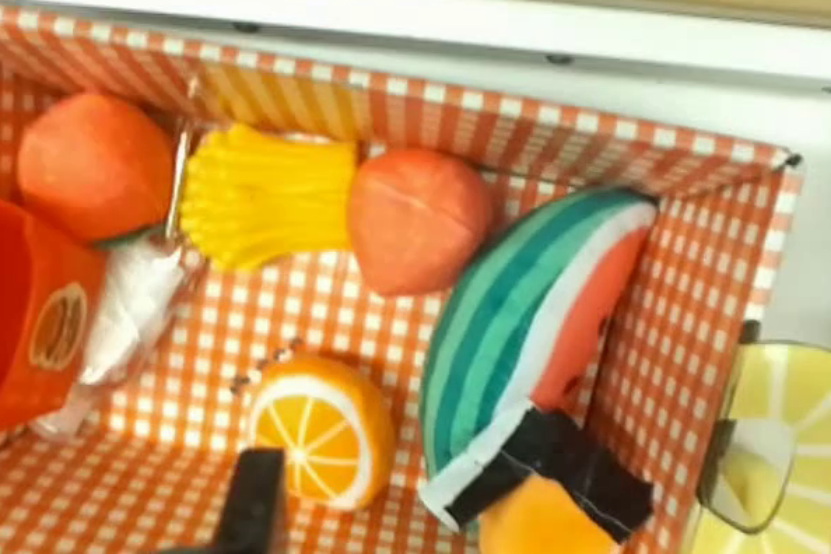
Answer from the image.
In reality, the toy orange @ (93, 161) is 5.3 cm wide.
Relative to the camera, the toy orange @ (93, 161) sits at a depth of 35.0 cm.
